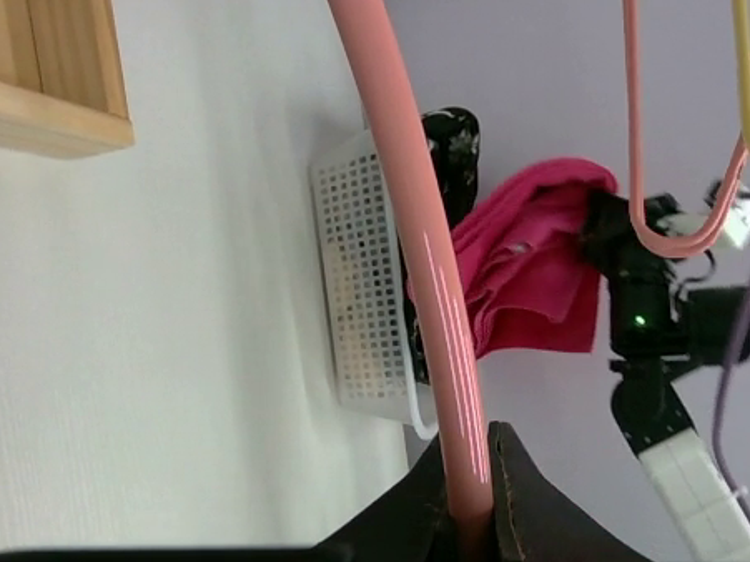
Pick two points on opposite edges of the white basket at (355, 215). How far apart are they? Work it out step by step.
Physical span ≈ 28.6 cm
Opposite edges: (332, 152), (390, 417)
Span in the image = √((390 - 332)² + (417 - 152)²) = 271 px
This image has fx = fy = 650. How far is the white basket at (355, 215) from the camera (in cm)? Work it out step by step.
Distance = focal length · physical span / span in the image = 650 · 28.6 / 271 = 68.6 cm
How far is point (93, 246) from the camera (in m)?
0.417
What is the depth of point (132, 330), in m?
0.441
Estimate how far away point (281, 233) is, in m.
0.641
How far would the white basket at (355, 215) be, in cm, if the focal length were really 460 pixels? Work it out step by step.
Distance = focal length · physical span / span in the image = 460 · 28.6 / 271 = 48.5 cm
